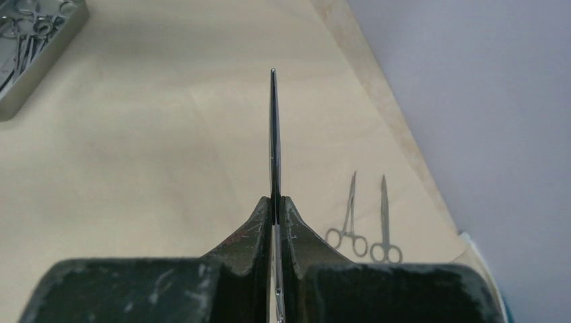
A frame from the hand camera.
> is point (330, 180) behind point (402, 46) depth-wise
A. Yes
B. No
B
> is point (376, 147) behind point (140, 211) depth-wise
A. Yes
B. No
A
> how about point (506, 169), is it farther than 80 centimetres from the camera
A. No
B. Yes
A
> dist point (506, 169) to point (330, 180)?
A. 25 centimetres
B. 55 centimetres
C. 263 centimetres
D. 120 centimetres
A
> What's the camera depth reading for point (546, 224)?
A. 80 centimetres
B. 38 centimetres
B
> Give the depth of point (493, 64) relative to the camera.
A. 40 centimetres
B. 25 centimetres
A
